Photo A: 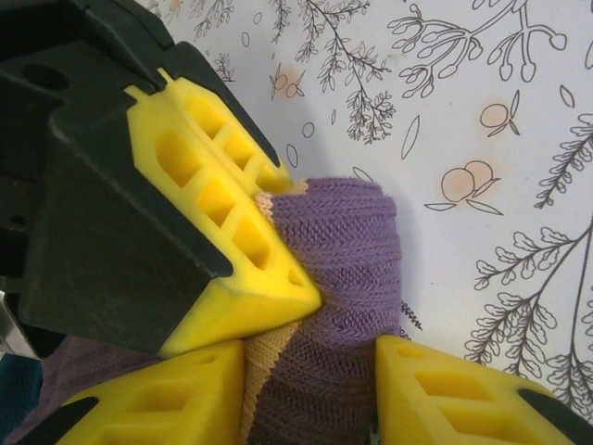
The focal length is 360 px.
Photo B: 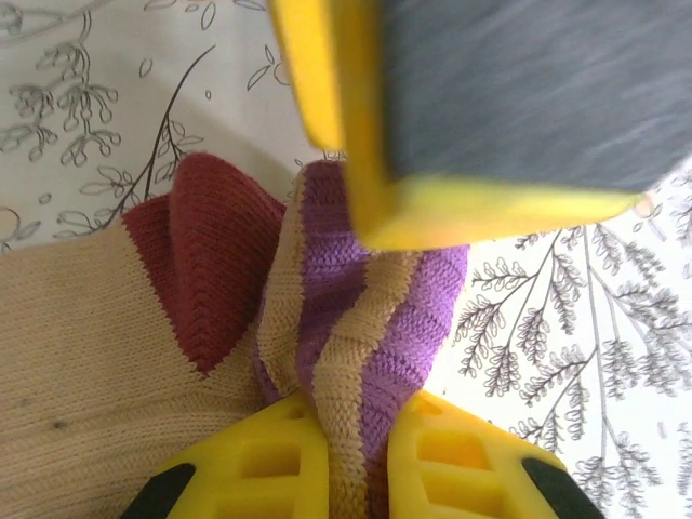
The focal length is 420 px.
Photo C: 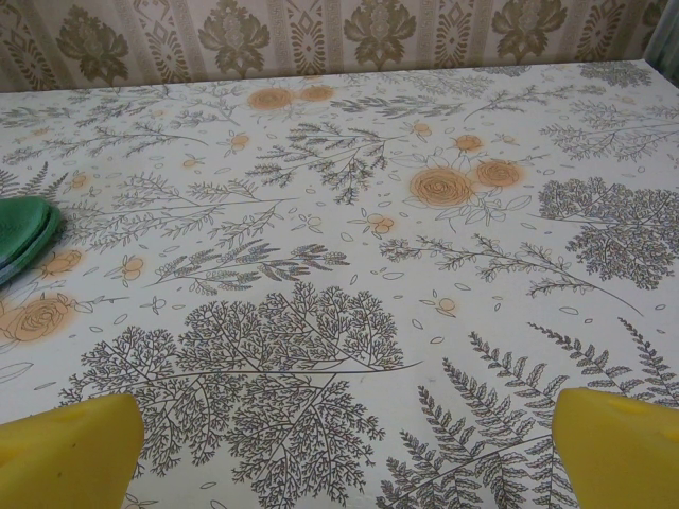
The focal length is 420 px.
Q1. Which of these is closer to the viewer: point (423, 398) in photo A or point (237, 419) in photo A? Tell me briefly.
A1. Should be point (423, 398) in photo A.

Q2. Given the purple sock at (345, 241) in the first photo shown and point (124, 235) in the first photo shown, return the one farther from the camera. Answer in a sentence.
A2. The purple sock at (345, 241) in the first photo shown is further away.

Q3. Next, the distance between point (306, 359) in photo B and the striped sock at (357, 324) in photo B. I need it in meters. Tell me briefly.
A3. approx 0.012 meters

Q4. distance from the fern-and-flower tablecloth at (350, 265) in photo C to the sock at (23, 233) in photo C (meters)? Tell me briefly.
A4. About 0.190 meters.

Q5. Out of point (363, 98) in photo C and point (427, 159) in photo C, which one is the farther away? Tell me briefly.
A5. Point (363, 98) in photo C, I'd say.

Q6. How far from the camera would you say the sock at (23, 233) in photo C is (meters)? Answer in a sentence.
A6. I'd say 0.237 meters.

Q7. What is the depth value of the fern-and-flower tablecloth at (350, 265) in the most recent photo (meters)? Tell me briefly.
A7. Roughly 0.229 meters.

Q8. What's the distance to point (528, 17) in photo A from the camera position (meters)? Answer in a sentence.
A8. The depth is 0.097 meters.

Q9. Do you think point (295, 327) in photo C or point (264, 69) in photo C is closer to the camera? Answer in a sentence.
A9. The closer one is point (295, 327) in photo C.

